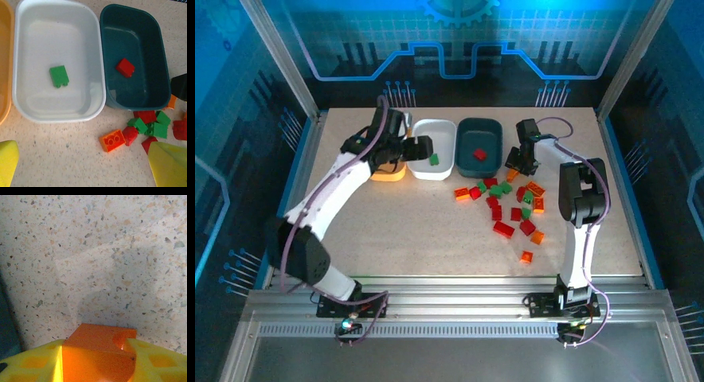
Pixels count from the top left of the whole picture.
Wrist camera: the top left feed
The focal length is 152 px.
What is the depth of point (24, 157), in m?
0.279
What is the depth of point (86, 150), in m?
0.317
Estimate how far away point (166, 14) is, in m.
0.496
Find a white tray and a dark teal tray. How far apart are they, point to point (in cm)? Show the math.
White tray: at (46, 34), depth ~ 34.1 cm
Dark teal tray: at (135, 43), depth ~ 41.8 cm
Offset in the image plane ~ 22.9 cm
Depth offset = 41.8 - 34.1 = 7.7 cm
Total distance = sqrt(offset in the image plane**2 + depth offset**2) = sqrt(22.9**2 + 7.7**2) = 24.2 cm
